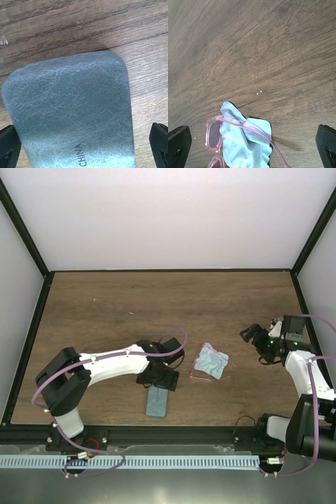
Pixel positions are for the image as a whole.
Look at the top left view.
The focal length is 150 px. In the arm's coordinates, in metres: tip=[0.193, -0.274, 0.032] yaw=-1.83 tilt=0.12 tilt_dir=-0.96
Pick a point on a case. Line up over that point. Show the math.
Case: at (71, 111)
Where the gripper would land: (85, 132)
Gap right in the image ≈ -0.008 m
Gap up in the image ≈ 0.021 m
Image right, in the arm's axes = (cos(yaw), sin(yaw)) = (cos(-1.83), sin(-1.83)) = (-0.256, -0.967)
Image up, in the arm's axes = (-sin(yaw), cos(yaw)) = (0.967, -0.256)
Move = gap right · image right + gap up · image up = -0.008 · (-0.256, -0.967) + 0.021 · (0.967, -0.256) = (0.022, 0.002) m
Target = tip + move = (0.193, -0.274) + (0.022, 0.002) = (0.215, -0.272) m
Distance to move = √(0.022² + 0.002²) = 0.022 m
Lined up already (within 0.02 m)? 0.022 ≥ 0.02, so no
